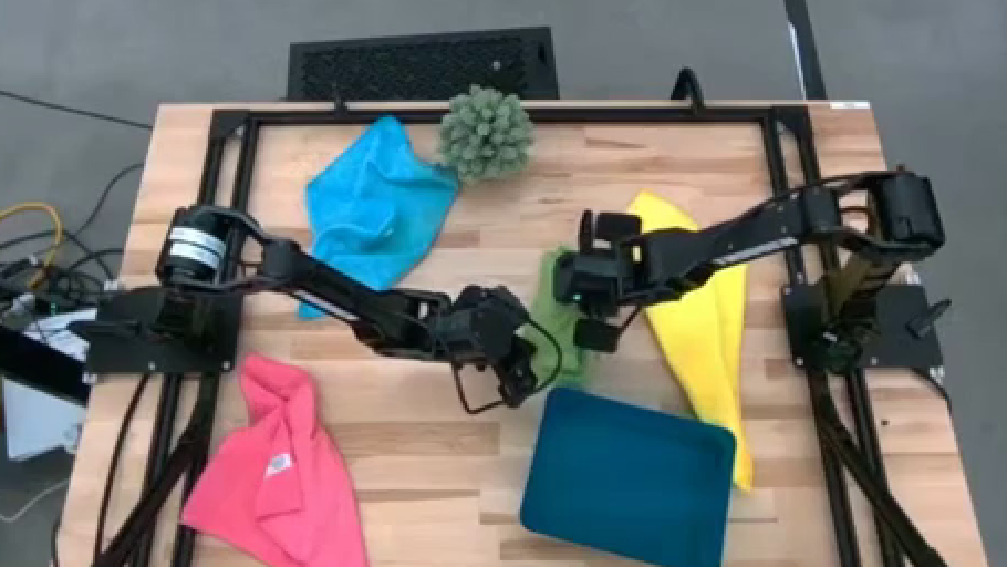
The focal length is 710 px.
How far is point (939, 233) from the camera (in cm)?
66.4
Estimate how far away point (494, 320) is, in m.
0.840
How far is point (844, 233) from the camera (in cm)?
68.0
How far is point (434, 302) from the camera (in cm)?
87.0
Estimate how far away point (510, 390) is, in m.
0.908
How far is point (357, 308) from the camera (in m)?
0.787
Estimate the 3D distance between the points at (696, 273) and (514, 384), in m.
0.279
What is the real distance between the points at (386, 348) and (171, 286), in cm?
24.9
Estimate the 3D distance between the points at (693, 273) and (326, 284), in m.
0.401
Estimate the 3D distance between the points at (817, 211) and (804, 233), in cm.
2.5
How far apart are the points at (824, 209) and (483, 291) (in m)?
0.436
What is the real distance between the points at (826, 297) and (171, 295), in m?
0.794
